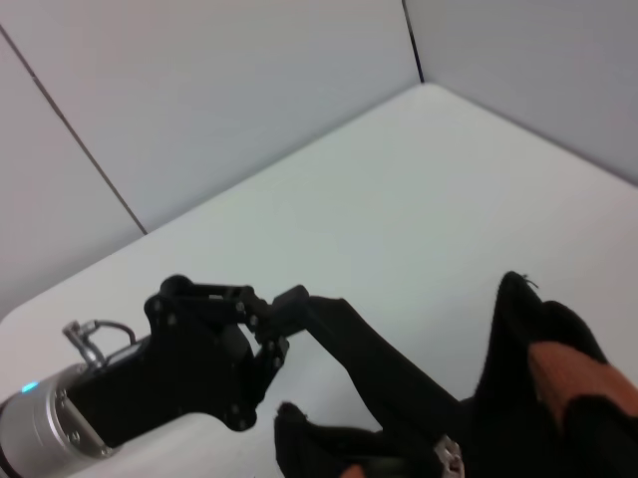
The z-distance from the camera to the spot at pixel column 251, row 283 is 58 cm.
Looking at the spot at pixel column 110, row 392 and the spot at pixel column 73, row 174, the camera sits closer to the spot at pixel column 110, row 392.
The spot at pixel column 361, row 185 lies at a distance from the spot at pixel column 251, row 283 of about 16 cm.
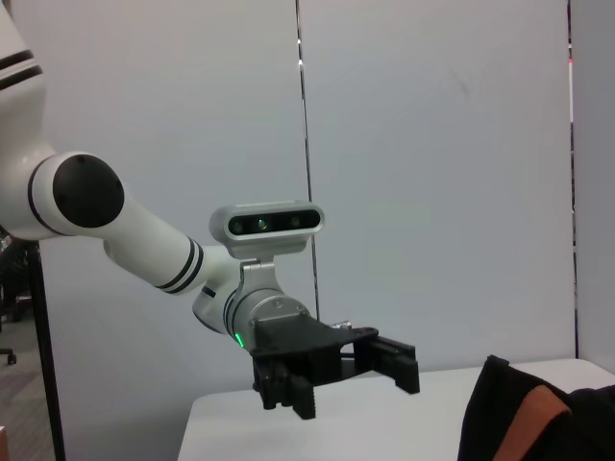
The z-distance from the camera to the spot at pixel column 36, row 440 is 209 cm.
Looking at the spot at pixel column 562, row 307 and the bag at pixel column 528, row 418, the camera sits closer to the bag at pixel column 528, row 418.
The bag at pixel column 528, row 418 lies at a distance from the spot at pixel column 36, row 440 of about 217 cm.
